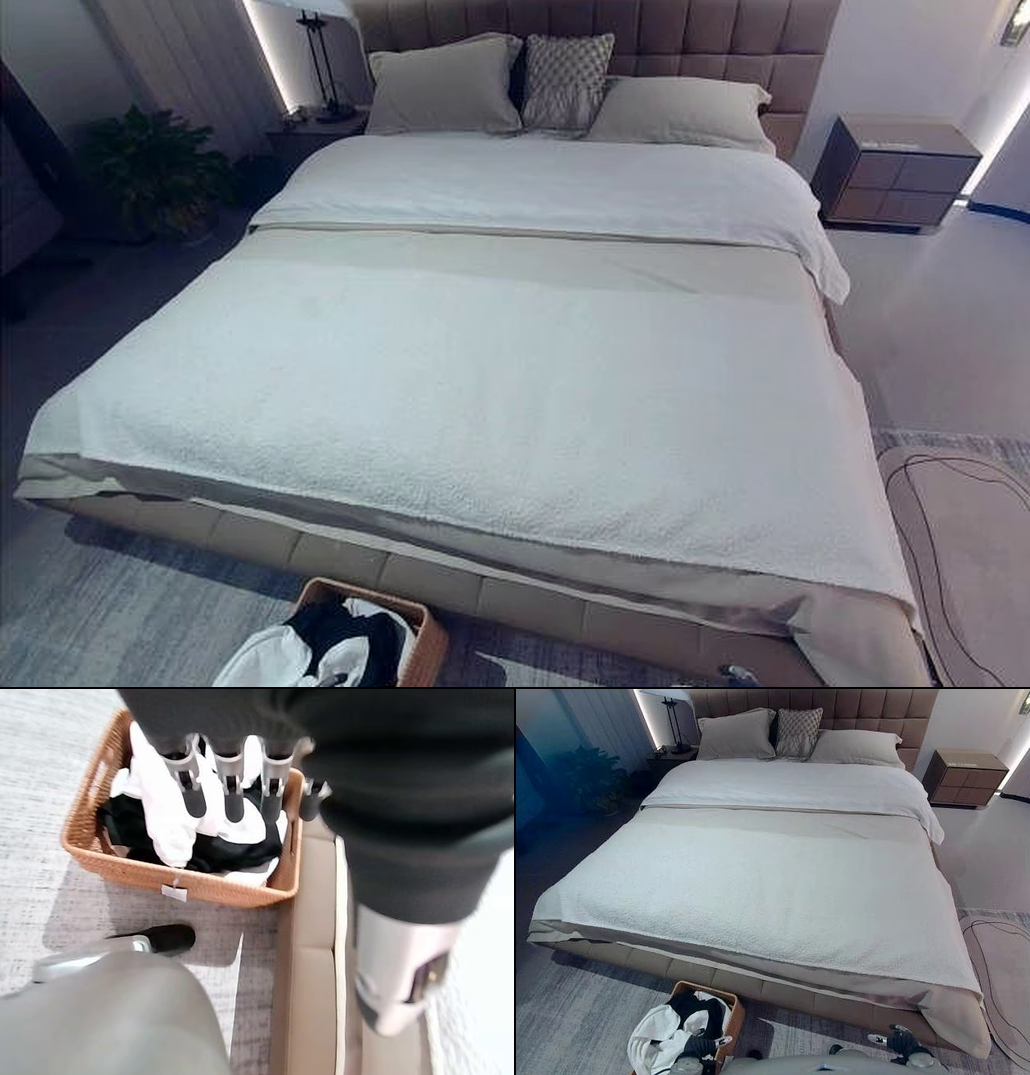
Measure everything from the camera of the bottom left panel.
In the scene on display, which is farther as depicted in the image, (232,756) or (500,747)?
(232,756)

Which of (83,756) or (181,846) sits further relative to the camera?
(83,756)

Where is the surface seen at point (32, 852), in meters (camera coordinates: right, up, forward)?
(-0.441, 0.058, 0.518)

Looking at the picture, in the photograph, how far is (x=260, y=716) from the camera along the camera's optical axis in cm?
7.2

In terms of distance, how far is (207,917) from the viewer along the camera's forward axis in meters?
0.570

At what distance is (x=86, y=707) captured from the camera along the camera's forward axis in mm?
670

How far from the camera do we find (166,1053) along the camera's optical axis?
16.8 cm

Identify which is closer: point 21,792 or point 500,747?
point 500,747

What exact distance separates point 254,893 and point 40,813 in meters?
0.481

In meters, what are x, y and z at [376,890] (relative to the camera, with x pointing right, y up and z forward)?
(0.032, -0.003, 0.067)

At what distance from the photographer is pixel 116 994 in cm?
20.6

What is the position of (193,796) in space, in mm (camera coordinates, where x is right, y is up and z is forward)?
(-39, 52, 163)

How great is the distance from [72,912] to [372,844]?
1.924 ft

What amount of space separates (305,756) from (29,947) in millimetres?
603

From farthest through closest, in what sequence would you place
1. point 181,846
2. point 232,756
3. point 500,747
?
point 181,846
point 232,756
point 500,747

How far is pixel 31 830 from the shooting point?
0.529 metres

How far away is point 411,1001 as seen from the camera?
0.247 feet

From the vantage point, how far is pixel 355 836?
0.065 meters

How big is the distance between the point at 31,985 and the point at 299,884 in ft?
1.142

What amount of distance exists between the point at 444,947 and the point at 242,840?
1.323 ft

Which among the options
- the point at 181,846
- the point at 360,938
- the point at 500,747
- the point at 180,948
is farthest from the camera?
the point at 180,948

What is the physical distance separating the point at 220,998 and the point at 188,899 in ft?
0.739

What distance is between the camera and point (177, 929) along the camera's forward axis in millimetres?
528
